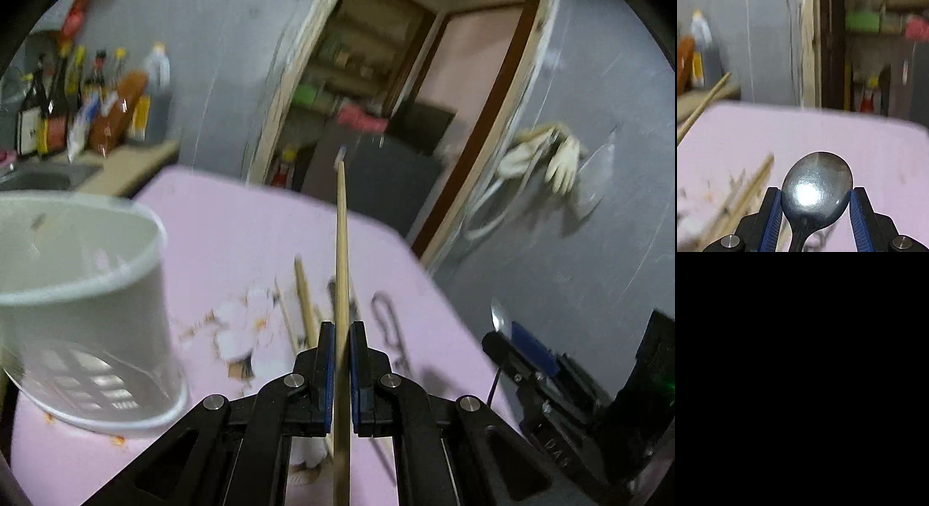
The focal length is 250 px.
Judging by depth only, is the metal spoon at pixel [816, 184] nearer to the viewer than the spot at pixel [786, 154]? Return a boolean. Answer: true
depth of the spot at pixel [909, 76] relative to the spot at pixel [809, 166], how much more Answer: 89cm
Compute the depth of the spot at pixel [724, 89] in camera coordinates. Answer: 75cm
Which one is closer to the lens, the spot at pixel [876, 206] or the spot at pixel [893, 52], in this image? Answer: the spot at pixel [876, 206]
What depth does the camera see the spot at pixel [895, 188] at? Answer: 28cm
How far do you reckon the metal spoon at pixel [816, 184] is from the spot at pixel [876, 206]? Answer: 16cm
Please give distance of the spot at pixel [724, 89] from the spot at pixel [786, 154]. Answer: 47cm
